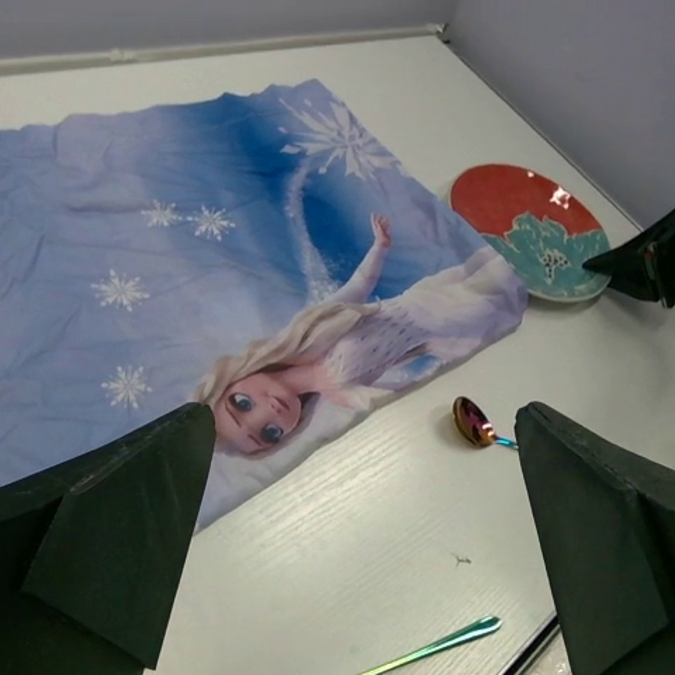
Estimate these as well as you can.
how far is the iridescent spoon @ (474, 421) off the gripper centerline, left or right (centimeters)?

8.1 cm right.

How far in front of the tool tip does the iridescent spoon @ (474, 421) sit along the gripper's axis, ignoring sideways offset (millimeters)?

162 mm.

